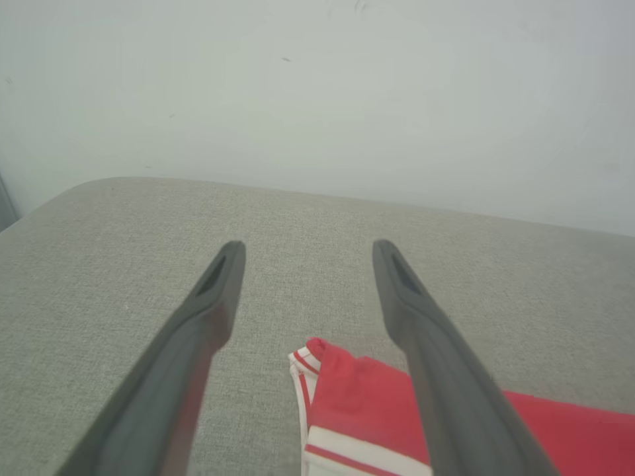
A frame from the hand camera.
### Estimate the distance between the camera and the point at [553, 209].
Approximately 658 mm.

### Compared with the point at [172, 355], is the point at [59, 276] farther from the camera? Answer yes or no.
Yes.

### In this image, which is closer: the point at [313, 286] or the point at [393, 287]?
The point at [393, 287].

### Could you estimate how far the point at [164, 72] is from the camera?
Approximately 556 mm.

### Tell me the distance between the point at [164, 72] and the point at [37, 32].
Approximately 230 mm.

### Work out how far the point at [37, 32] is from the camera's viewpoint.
Approximately 531 mm.

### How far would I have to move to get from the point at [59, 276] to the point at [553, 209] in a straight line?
Approximately 818 mm.

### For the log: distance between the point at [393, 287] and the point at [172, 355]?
Approximately 53 mm.

